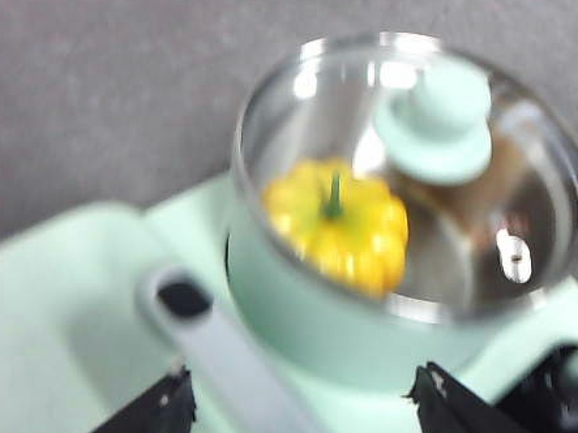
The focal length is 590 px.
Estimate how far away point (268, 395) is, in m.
0.212
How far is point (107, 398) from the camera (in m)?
0.236
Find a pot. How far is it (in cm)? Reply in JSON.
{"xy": [300, 118], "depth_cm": 29.8}
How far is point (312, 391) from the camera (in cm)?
28.5
